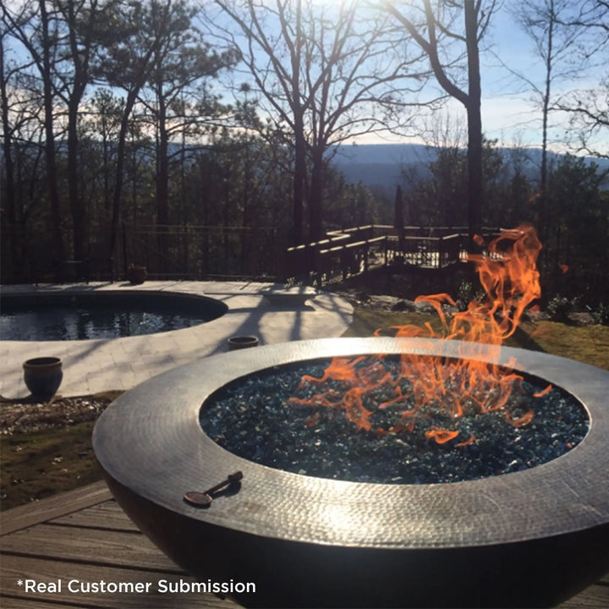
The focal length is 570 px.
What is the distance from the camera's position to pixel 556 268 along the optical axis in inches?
640

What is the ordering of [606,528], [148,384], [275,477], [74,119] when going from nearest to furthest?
[606,528]
[275,477]
[148,384]
[74,119]

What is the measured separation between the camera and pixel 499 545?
5.39 ft

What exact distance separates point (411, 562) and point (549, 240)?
18.4 meters

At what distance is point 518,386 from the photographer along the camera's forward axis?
3.34 meters

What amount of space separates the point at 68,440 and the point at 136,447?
7.05 feet

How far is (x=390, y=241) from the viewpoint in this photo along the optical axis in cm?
1503

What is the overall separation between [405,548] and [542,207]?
62.2 feet

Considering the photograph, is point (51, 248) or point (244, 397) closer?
point (244, 397)

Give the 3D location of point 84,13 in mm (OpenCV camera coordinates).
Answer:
(-5472, -7237, 14141)

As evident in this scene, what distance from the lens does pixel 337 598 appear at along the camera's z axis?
167 centimetres

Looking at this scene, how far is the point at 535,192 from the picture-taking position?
2106 centimetres

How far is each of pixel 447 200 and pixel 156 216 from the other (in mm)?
12789

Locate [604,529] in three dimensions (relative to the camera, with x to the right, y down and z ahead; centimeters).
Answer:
(93, 70, 176)

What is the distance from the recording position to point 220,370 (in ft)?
11.7

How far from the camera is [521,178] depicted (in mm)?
23078

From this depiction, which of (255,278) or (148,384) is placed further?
(255,278)

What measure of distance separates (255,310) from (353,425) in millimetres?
6245

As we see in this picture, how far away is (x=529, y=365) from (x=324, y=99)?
16271 millimetres

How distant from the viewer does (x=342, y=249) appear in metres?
12.6

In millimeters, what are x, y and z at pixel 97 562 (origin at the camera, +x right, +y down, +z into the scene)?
(-936, 1165, 2576)

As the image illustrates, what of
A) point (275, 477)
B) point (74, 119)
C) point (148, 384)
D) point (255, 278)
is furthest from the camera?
point (74, 119)

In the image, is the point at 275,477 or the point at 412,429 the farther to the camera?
the point at 412,429
